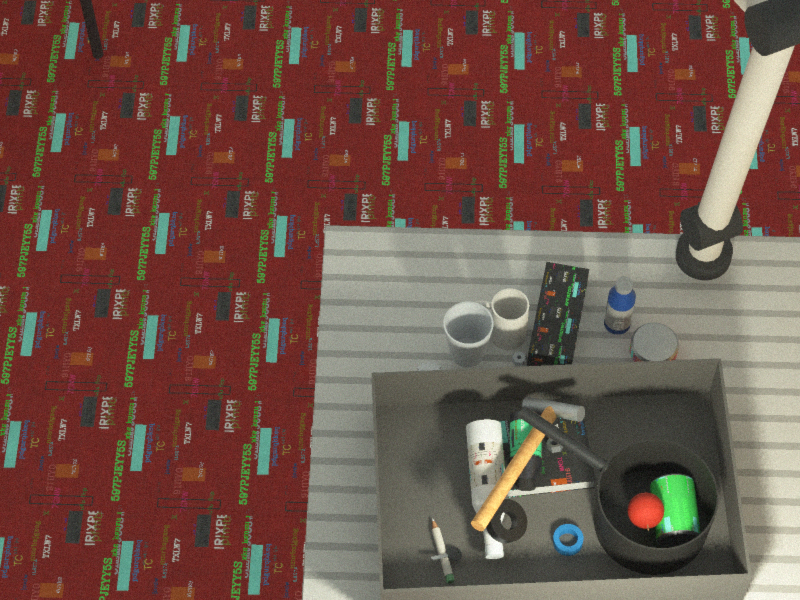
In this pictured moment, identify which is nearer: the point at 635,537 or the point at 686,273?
the point at 635,537

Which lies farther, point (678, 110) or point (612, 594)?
point (678, 110)

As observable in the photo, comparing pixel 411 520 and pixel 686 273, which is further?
pixel 686 273

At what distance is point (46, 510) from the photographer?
14.202ft

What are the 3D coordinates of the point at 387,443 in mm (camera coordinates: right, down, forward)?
(-22, 250, 3411)

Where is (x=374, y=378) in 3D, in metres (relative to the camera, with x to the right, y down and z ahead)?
(-0.044, 0.134, 3.343)

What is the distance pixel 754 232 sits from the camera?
4677 mm

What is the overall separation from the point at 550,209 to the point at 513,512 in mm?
1577

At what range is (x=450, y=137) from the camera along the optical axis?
15.816ft

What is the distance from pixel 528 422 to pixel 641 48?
1913mm

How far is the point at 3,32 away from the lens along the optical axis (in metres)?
4.994

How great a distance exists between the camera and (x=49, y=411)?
175.24 inches

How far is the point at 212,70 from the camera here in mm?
4928

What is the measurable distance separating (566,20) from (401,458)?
1930 mm

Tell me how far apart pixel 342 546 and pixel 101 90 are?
1953 mm

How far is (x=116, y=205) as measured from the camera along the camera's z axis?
472.8cm

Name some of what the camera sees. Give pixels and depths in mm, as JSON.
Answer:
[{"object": "box", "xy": [558, 315], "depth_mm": 3482}, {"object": "mug", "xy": [508, 318], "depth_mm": 3533}]

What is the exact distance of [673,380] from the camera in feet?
11.187
